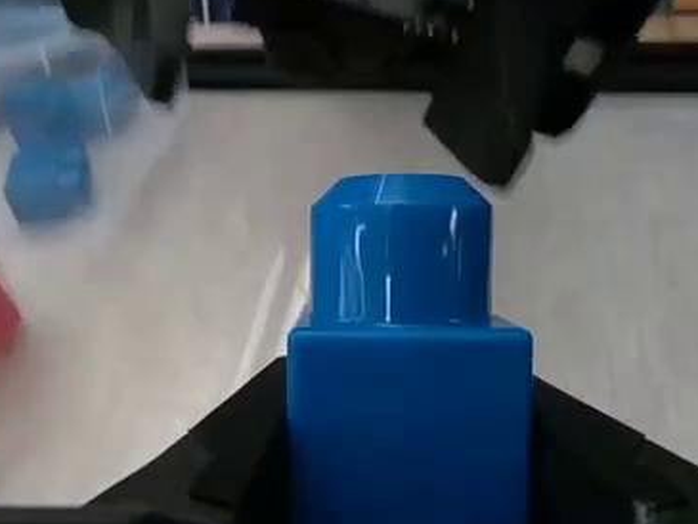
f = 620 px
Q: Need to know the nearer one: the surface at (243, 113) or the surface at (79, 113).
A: The surface at (79, 113) is nearer.
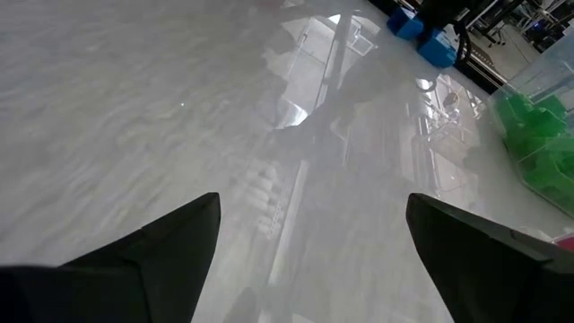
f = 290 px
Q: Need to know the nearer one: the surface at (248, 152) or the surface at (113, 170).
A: The surface at (113, 170) is nearer.
